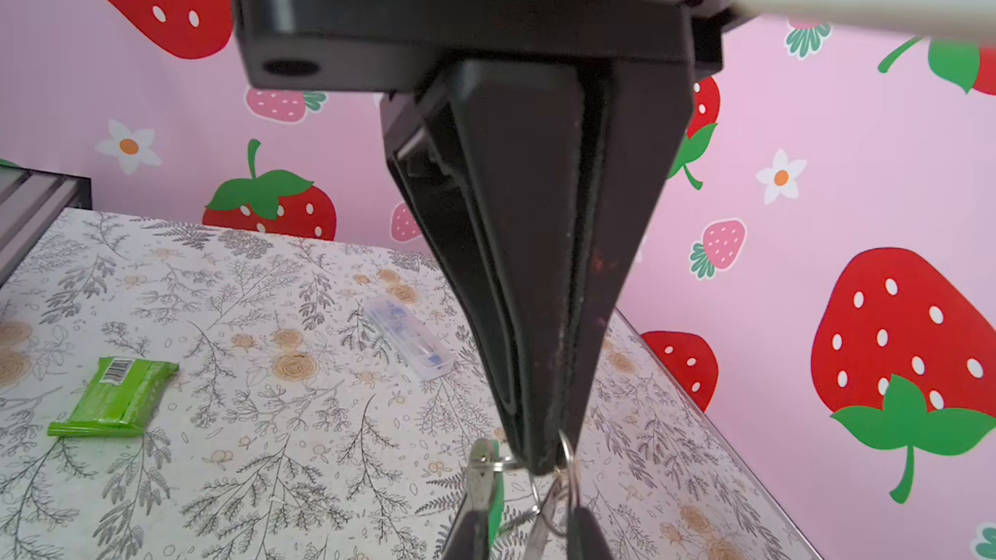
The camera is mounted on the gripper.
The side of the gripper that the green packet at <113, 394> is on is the left.
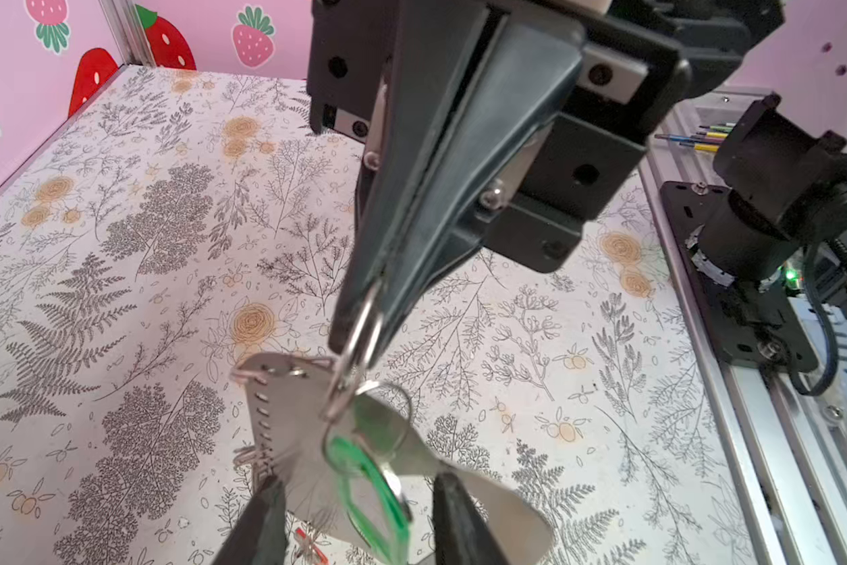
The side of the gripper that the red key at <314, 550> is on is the left.
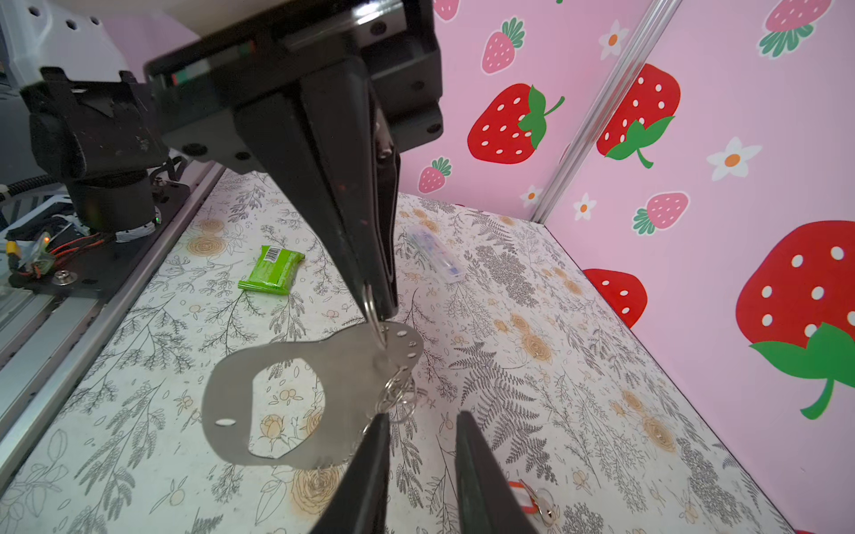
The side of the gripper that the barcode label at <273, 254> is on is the left.
